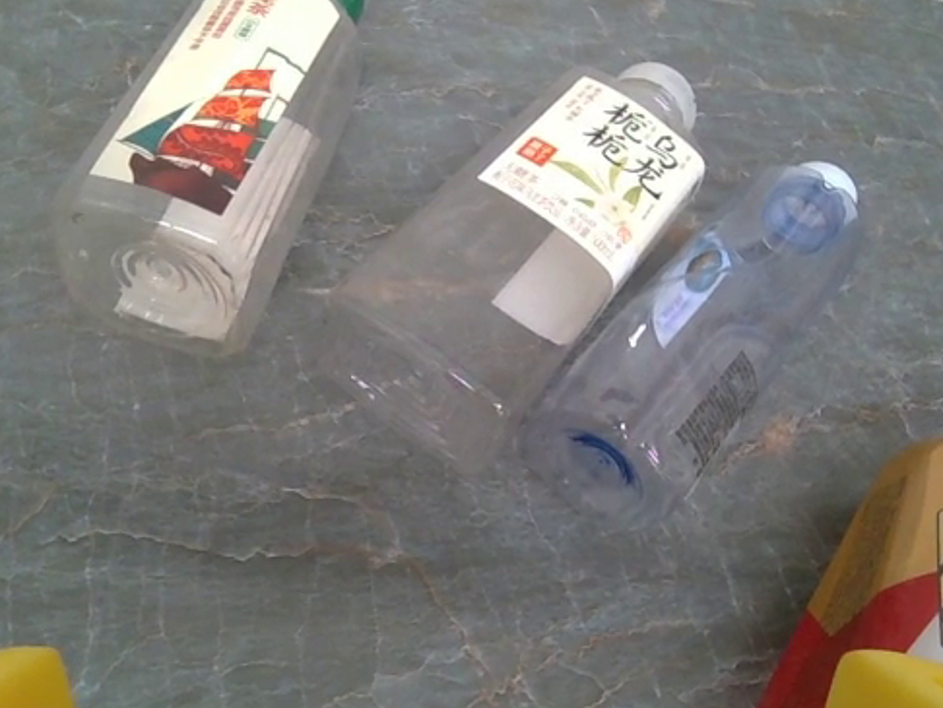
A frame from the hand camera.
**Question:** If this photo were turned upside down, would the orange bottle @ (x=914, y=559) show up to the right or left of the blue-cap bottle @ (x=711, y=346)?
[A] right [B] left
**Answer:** [B] left

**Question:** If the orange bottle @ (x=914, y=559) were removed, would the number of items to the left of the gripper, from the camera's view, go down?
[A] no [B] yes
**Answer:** [A] no

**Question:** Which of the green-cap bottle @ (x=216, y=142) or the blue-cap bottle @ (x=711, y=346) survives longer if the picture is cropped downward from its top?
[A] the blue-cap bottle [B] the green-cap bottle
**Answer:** [A] the blue-cap bottle

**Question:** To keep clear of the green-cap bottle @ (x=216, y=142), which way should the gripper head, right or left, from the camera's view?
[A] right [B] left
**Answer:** [A] right

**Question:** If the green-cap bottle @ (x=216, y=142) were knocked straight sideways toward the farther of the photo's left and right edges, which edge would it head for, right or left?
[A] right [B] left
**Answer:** [A] right

